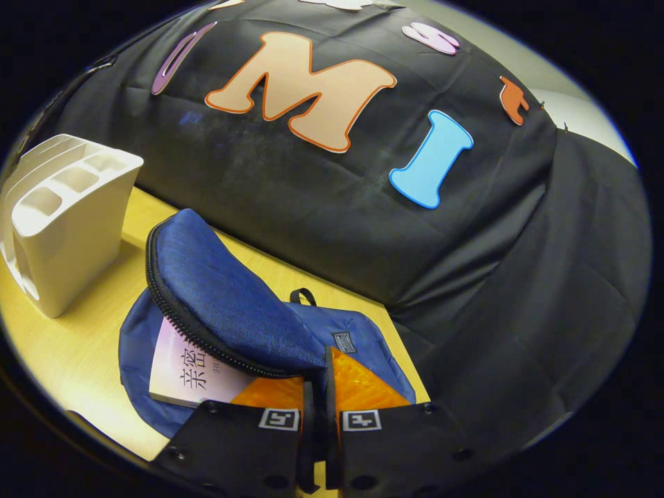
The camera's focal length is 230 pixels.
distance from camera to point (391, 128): 46 centimetres
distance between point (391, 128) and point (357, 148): 11 centimetres
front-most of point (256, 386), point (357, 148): Point (256, 386)
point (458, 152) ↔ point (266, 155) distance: 52 centimetres
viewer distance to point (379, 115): 44 centimetres
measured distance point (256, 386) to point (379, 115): 58 centimetres
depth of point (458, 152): 50 centimetres
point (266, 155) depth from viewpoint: 47 centimetres
